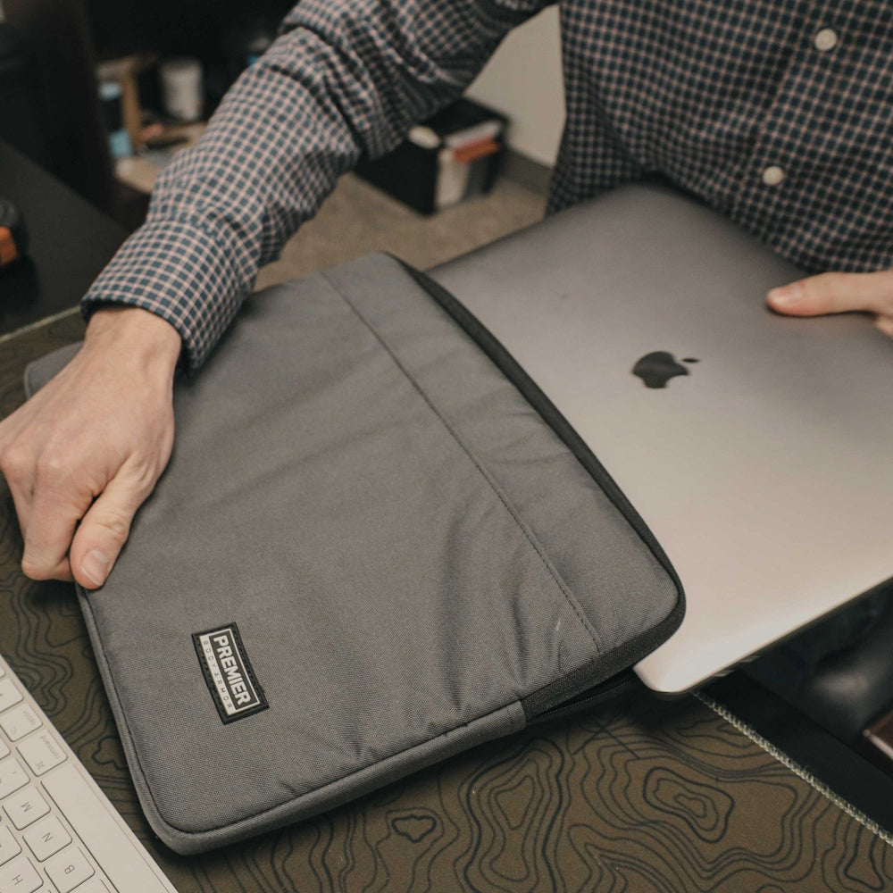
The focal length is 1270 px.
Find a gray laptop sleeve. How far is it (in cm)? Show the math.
Location: (361, 563)
Edges: (133, 777), (539, 393)
Size in pixels = sqrt((539 - 133)**2 + (777 - 393)**2) = 559 px
Actual size ~ 32.8 cm
Depth = focal length * actual size / size in pixels = 1270 * 32.8 / 559 = 74.5 cm
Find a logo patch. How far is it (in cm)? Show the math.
Location: (229, 672)
Edges: (211, 630), (246, 715)
Size in pixels = sqrt((246 - 211)**2 + (715 - 630)**2) = 92 px
Actual size ~ 5.2 cm
Depth = focal length * actual size / size in pixels = 1270 * 5.2 / 92 = 71.8 cm
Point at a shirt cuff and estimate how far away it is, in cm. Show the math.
Location: (176, 280)
Edges: (112, 262), (242, 298)
Size in pixels = sqrt((242 - 112)**2 + (298 - 262)**2) = 135 px
Actual size ~ 9.6 cm
Depth = focal length * actual size / size in pixels = 1270 * 9.6 / 135 = 90.3 cm
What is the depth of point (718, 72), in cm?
102.1
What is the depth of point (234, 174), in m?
0.96
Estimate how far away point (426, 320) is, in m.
0.88
